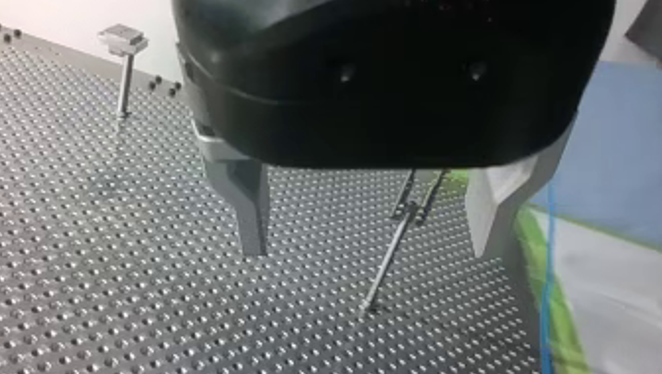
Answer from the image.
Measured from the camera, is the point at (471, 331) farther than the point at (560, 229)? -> No
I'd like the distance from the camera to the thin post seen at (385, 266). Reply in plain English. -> Depth: 56.9 cm.
